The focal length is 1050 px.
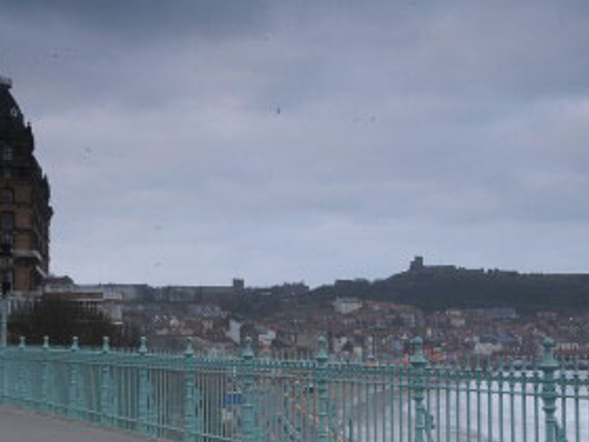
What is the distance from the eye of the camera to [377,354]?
36.2 feet

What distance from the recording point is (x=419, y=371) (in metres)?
10.1

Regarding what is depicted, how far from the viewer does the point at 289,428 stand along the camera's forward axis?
12.6 meters

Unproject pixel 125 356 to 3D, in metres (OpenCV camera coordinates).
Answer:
(-2.75, 2.25, 17.59)

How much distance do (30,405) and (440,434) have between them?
13.7 m

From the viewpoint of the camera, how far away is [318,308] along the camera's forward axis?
47796 mm

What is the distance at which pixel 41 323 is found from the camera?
80.3 meters

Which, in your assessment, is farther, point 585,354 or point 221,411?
point 221,411

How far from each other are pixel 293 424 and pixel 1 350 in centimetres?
1449

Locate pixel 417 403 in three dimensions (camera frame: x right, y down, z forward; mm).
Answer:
(1195, 1770, 10065)

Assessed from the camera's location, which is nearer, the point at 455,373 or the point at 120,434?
the point at 455,373

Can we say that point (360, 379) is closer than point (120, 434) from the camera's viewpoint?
Yes

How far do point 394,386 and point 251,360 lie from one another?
3177 mm

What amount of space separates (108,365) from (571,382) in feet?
37.6

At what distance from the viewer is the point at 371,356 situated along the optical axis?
1097 centimetres

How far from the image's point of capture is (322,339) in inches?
463

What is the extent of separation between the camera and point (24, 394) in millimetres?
23552

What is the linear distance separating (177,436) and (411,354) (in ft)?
22.3

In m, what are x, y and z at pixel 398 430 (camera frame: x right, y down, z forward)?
(1.08, 2.18, 10.78)

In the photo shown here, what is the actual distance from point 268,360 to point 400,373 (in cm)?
279

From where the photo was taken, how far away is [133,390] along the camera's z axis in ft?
58.6
